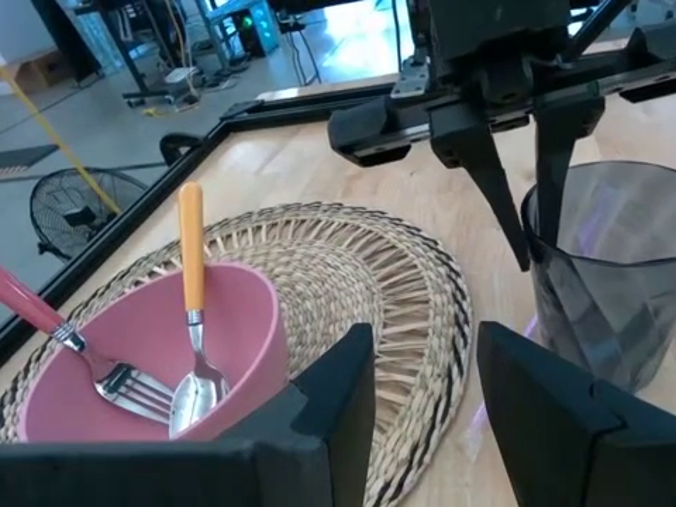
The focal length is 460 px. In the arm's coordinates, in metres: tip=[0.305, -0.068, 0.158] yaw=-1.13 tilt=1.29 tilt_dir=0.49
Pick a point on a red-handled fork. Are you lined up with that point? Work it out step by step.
Red-handled fork: pixel (11, 295)
Spot straight below the gripper: below the picture
Gap right in the picture ≈ -0.243 m
Gap up in the picture ≈ 0.125 m
Picture right, in the arm's axes = (cos(yaw), sin(yaw)) = (cos(-1.13), sin(-1.13)) = (0.427, -0.904)
Picture up, in the arm's axes = (-sin(yaw), cos(yaw)) = (0.904, 0.427)
Move = gap right * picture right + gap up * picture up = -0.243 * (0.427, -0.904) + 0.125 * (0.904, 0.427) = (0.009, 0.273) m
Goal = tip + move = (0.305, -0.068) + (0.009, 0.273) = (0.314, 0.205) m
Length of the move = sqrt(0.009^2 + 0.273^2) = 0.273 m
Lined up (within 0.02 m)? 0.273 >= 0.02, so no
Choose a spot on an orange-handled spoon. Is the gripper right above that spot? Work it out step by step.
Orange-handled spoon: pixel (192, 268)
Spot straight below the gripper: below the picture
Gap right in the picture ≈ -0.155 m
Gap up in the picture ≈ 0.166 m
Picture right, in the arm's axes = (cos(yaw), sin(yaw)) = (cos(-1.13), sin(-1.13)) = (0.427, -0.904)
Picture up, in the arm's axes = (-sin(yaw), cos(yaw)) = (0.904, 0.427)
Move = gap right * picture right + gap up * picture up = -0.155 * (0.427, -0.904) + 0.166 * (0.904, 0.427) = (0.084, 0.211) m
Goal = tip + move = (0.305, -0.068) + (0.084, 0.211) = (0.389, 0.143) m
Length of the move = sqrt(0.084^2 + 0.211^2) = 0.227 m
Lined up (within 0.02 m)? 0.227 >= 0.02, so no
